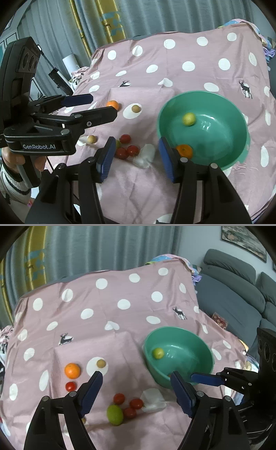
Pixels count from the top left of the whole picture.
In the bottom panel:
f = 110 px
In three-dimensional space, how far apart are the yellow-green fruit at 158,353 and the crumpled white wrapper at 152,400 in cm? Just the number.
14.5
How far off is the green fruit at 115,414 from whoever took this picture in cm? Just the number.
18.2
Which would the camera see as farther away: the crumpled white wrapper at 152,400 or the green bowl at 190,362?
green bowl
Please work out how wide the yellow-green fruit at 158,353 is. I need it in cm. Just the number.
3.7
